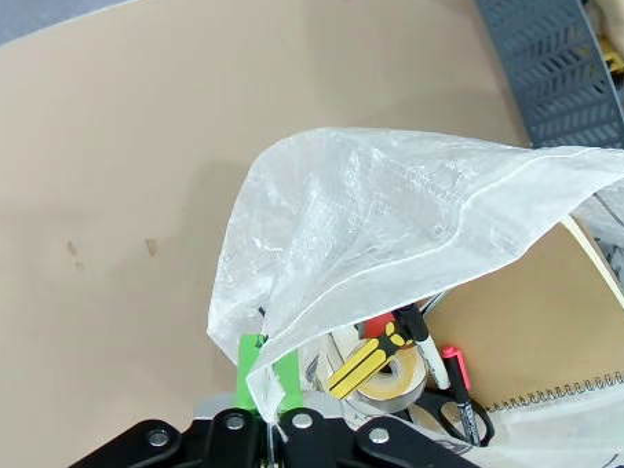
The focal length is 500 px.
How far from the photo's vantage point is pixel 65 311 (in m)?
0.334

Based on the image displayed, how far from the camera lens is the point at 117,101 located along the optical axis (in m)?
0.354

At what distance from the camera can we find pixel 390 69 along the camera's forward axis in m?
0.424

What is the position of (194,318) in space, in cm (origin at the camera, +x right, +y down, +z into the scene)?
(-8.8, 6.4, 36.3)

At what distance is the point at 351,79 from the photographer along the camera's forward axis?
41.2 cm

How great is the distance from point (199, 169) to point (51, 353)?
0.590ft

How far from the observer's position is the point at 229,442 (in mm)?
98

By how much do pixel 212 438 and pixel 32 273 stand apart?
11.60 inches

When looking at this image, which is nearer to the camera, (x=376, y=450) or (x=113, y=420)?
(x=376, y=450)

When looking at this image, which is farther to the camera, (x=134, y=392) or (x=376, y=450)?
(x=134, y=392)

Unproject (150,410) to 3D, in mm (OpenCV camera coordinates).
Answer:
(-122, 135, 348)

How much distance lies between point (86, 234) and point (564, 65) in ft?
1.372

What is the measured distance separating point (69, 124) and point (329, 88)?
0.213 metres

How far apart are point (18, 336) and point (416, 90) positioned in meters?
0.391

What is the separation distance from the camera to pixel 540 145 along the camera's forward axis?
18.10 inches

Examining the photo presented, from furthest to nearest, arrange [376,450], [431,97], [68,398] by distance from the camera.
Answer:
[431,97], [68,398], [376,450]

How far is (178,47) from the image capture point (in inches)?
14.53

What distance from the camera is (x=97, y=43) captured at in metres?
0.350

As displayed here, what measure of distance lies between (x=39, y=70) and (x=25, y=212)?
11.3 cm

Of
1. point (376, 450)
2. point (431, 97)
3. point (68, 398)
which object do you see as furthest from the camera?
point (431, 97)

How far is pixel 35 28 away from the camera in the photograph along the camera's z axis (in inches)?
42.48

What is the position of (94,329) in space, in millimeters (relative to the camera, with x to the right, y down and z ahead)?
(-161, 71, 340)

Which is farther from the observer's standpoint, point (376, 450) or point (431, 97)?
point (431, 97)
